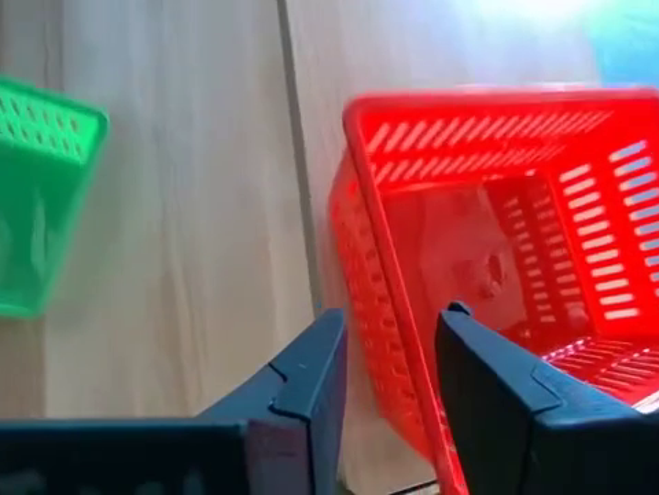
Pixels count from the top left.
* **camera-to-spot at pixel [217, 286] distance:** 0.301 m
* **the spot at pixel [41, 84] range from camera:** 0.290 m
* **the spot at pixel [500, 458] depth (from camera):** 0.069 m
